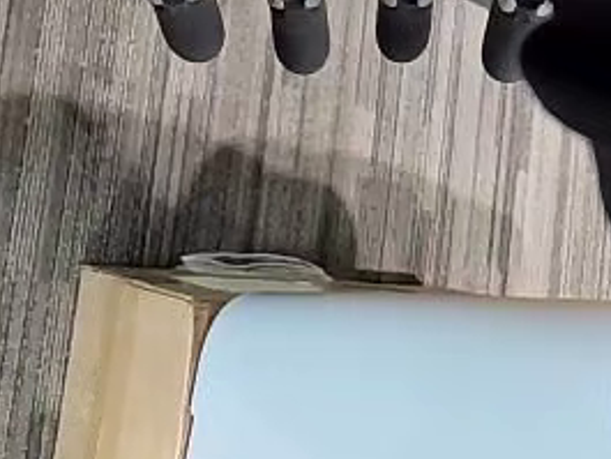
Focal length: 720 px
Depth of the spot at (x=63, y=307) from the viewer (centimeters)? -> 52.9 centimeters, roughly.
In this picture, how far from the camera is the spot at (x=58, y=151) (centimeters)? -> Depth: 52.1 centimeters.
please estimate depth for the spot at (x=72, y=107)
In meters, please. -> The camera is 0.525 meters from the spot at (x=72, y=107).
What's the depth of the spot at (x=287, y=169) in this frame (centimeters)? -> It's about 64.5 centimeters away.
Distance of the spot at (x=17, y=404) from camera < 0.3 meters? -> no
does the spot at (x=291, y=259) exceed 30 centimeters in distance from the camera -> yes
